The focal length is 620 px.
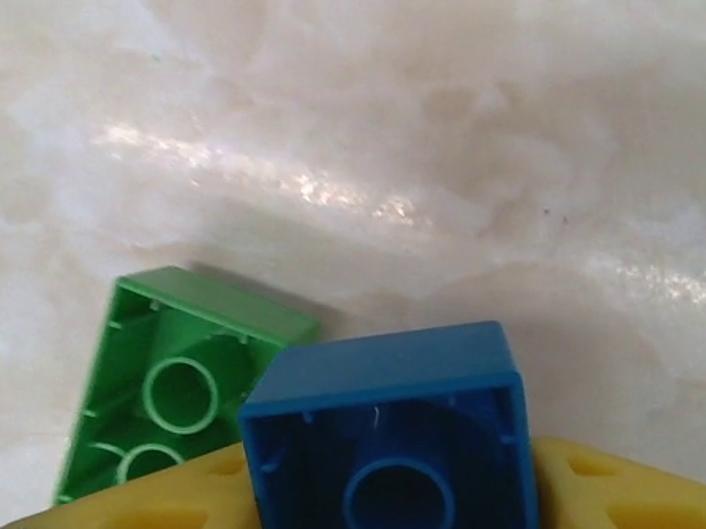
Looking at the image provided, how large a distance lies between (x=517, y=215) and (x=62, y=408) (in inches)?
4.02

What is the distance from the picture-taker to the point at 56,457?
5.46 inches

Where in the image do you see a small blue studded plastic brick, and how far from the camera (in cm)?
[387,453], 7.3 cm

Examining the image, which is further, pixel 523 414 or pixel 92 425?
pixel 92 425

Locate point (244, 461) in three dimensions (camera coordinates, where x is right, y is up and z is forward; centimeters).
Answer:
(-1.4, -2.6, 8.4)

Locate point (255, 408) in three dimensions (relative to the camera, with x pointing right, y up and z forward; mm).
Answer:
(-11, -16, 72)

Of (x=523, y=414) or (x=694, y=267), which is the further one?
(x=694, y=267)

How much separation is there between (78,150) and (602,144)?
103 mm

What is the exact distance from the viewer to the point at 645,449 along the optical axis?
11.3 centimetres

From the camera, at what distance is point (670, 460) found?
0.368ft

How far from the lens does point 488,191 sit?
0.373ft

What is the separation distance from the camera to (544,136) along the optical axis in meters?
0.11

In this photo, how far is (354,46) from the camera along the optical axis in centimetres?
11.6

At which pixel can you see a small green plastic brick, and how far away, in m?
[182,384], 0.115 m

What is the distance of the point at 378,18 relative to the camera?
11.4 cm

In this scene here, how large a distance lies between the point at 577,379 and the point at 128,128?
0.329 ft

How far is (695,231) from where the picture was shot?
0.350 feet

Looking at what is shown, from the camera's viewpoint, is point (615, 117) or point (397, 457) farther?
point (615, 117)

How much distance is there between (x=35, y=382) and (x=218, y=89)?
7.3cm
